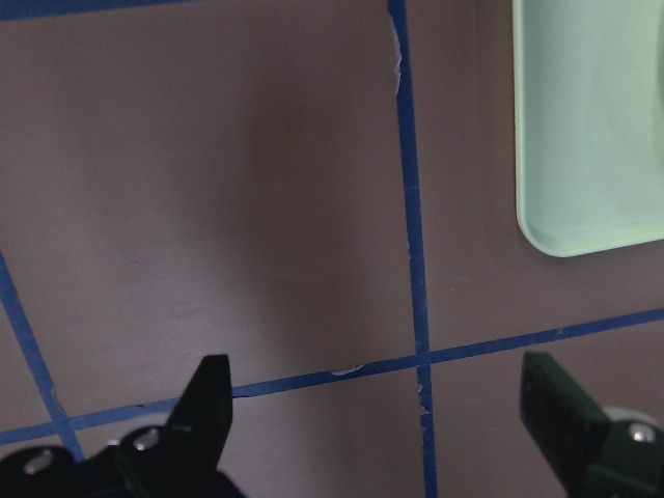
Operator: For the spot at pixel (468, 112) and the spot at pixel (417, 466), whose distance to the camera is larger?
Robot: The spot at pixel (417, 466) lies farther out.
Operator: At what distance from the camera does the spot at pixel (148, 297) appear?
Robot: Roughly 29.0 cm.
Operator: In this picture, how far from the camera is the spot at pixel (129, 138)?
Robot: I'd say 25.9 cm.
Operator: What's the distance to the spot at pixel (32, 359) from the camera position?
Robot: Depth: 29.2 cm.
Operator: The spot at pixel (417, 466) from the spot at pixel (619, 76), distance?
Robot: That's roughly 29.8 cm.
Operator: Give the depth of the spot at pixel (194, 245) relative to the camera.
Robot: 28.4 cm.
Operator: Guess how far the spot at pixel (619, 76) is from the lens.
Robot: It's about 28.7 cm away.
